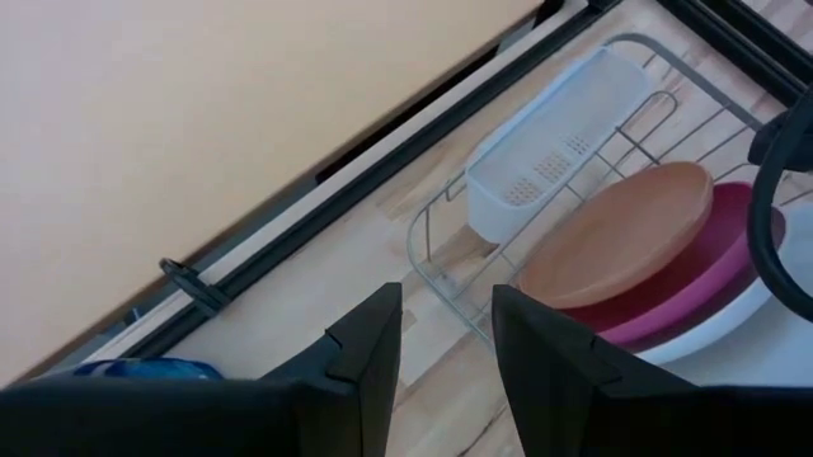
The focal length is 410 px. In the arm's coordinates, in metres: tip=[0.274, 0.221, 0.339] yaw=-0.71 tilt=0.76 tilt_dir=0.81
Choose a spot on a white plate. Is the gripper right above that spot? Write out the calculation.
White plate: pixel (727, 319)
Where the gripper would land: (405, 384)
Gap right in the picture ≈ 0.205 m
Gap up in the picture ≈ 0.028 m
Picture right, in the arm's axes = (cos(yaw), sin(yaw)) = (cos(-0.71), sin(-0.71)) = (0.758, -0.652)
Picture up, in the arm's axes = (-sin(yaw), cos(yaw)) = (0.652, 0.758)
Move = gap right * picture right + gap up * picture up = 0.205 * (0.758, -0.652) + 0.028 * (0.652, 0.758) = (0.174, -0.112) m
Goal = tip + move = (0.274, 0.221) + (0.174, -0.112) = (0.448, 0.109) m
Distance to move = sqrt(0.174^2 + (-0.112)^2) = 0.207 m
Lined up (within 0.02 m)? 0.207 >= 0.02, so no
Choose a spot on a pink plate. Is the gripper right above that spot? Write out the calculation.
Pink plate: pixel (630, 316)
Where the gripper would land: (405, 384)
Gap right in the picture ≈ 0.161 m
Gap up in the picture ≈ 0.038 m
Picture right, in the arm's axes = (cos(yaw), sin(yaw)) = (cos(-0.71), sin(-0.71)) = (0.758, -0.652)
Picture up, in the arm's axes = (-sin(yaw), cos(yaw)) = (0.652, 0.758)
Move = gap right * picture right + gap up * picture up = 0.161 * (0.758, -0.652) + 0.038 * (0.652, 0.758) = (0.147, -0.076) m
Goal = tip + move = (0.274, 0.221) + (0.147, -0.076) = (0.421, 0.145) m
Distance to move = sqrt(0.147^2 + (-0.076)^2) = 0.165 m
Lined up (within 0.02 m)? 0.165 >= 0.02, so no
